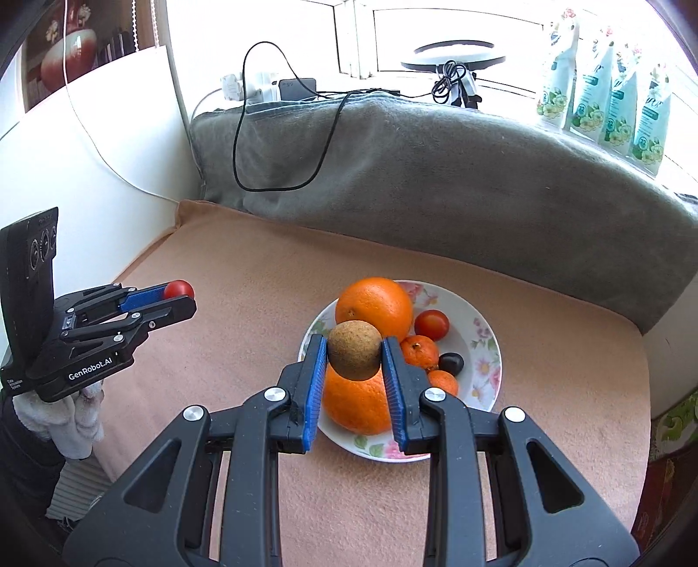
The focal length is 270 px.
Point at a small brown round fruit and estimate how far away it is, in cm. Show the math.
Location: (352, 341)
Endpoints: (354, 320), (354, 380)
Apparent size = 380 - 320 = 60 px
Physical size ≈ 2.7 cm
Distance from the camera = focal length × physical size / apparent size = 270 × 2.7 / 60 = 12.2 cm
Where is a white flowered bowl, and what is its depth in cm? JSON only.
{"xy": [471, 337], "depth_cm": 23.1}
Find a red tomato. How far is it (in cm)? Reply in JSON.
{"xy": [178, 288], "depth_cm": 17.4}
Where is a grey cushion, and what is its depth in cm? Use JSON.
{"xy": [529, 203], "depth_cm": 21.6}
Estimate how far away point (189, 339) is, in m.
0.28
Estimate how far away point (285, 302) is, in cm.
31.1
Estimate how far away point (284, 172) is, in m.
0.34
